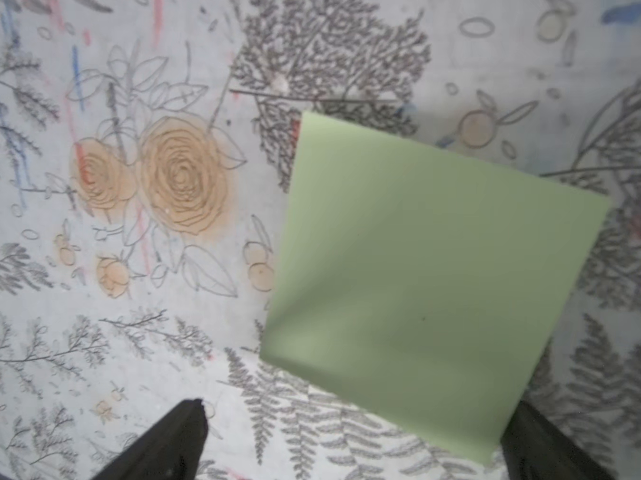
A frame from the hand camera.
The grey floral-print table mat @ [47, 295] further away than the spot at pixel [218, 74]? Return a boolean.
true
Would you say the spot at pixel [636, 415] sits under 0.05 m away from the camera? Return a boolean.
false
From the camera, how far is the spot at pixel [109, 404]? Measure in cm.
16.9 cm
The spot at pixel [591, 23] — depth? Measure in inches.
2.6 in
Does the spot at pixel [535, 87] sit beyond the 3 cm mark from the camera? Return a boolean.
true
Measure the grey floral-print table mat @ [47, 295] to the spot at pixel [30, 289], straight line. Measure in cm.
1.1 cm
